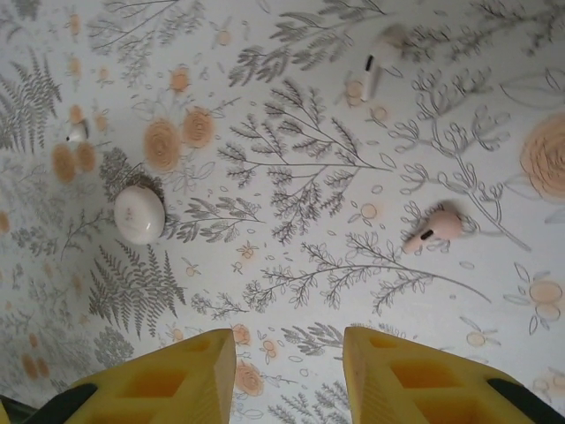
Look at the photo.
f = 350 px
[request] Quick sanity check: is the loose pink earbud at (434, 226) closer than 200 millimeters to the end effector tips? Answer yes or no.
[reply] Yes.
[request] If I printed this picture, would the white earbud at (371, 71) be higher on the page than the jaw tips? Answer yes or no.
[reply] Yes.
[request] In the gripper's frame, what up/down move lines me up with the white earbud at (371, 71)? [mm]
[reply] 62 up
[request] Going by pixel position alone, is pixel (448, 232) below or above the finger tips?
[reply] Above.
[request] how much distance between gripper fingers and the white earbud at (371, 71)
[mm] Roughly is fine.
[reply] 142
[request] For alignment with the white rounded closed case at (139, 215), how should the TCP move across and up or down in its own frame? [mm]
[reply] 115 left, then 46 down
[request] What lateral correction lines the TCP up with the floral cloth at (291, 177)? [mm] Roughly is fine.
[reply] 4 right
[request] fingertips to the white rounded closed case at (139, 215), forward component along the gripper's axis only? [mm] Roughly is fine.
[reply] 178
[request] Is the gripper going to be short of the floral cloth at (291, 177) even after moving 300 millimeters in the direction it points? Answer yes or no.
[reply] No.
